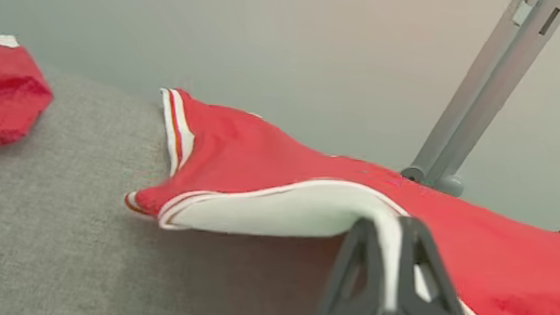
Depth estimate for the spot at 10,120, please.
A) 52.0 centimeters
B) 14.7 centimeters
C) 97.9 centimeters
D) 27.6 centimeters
D
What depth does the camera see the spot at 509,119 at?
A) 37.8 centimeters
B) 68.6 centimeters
B
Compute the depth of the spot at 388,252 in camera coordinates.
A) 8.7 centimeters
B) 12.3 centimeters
A
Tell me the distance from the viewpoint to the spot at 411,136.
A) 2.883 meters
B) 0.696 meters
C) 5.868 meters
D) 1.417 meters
B
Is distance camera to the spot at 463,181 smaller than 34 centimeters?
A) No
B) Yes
A
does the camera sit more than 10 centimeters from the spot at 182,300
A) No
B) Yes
B
